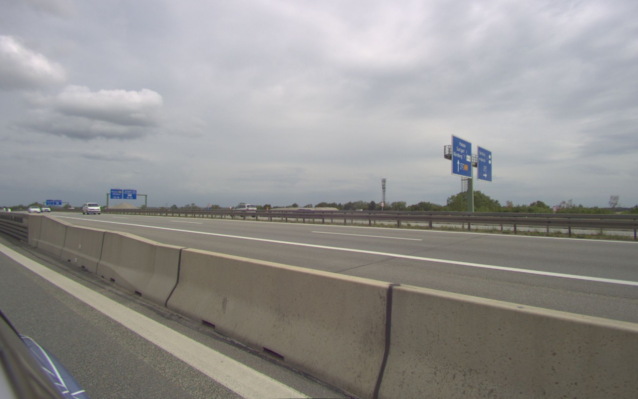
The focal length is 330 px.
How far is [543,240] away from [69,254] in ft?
49.7

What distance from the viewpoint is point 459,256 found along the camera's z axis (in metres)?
8.75

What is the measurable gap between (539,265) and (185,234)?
1512 cm

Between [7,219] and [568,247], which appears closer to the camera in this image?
[568,247]

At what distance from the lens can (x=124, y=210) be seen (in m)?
55.0

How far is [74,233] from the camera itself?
347 inches

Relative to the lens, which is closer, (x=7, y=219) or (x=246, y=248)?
(x=246, y=248)

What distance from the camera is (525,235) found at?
13659 millimetres

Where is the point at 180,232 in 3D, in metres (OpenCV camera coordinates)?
(-7.23, 1.82, 17.90)

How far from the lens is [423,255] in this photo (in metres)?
9.09

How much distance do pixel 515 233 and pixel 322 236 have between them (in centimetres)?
884

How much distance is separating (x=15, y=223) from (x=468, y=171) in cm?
4007

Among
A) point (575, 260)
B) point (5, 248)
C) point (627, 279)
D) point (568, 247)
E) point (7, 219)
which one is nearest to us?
point (627, 279)

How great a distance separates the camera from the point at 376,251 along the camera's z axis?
32.6 feet

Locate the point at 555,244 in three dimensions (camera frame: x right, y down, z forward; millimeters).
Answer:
(7922, 1466, 10887)

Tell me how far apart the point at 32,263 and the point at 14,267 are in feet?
1.73

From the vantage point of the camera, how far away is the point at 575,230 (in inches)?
598

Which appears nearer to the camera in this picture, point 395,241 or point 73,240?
point 73,240

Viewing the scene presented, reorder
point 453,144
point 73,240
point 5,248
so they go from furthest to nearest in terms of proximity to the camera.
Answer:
1. point 453,144
2. point 5,248
3. point 73,240

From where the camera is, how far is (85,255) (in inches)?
310

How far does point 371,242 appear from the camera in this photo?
12157 millimetres

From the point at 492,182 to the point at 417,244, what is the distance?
39716mm

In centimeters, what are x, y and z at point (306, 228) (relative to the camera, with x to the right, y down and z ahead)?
(-45, 173, 1960)
